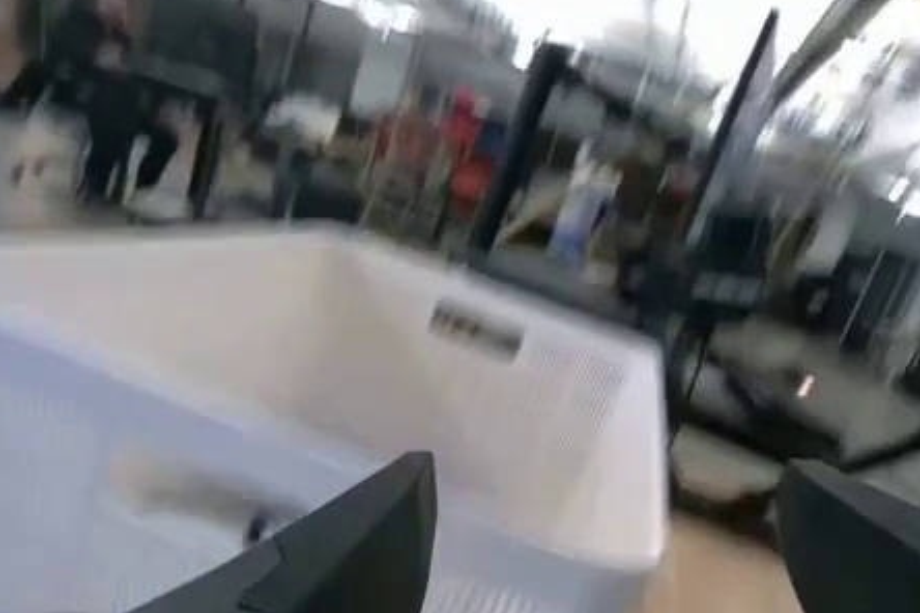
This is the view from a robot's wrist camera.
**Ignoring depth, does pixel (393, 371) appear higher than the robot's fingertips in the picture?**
yes

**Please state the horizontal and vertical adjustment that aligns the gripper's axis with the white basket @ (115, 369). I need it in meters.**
left: 0.152 meters and down: 0.021 meters

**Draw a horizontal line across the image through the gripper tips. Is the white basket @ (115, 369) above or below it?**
above

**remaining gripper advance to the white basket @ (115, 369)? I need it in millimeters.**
around 107 millimeters

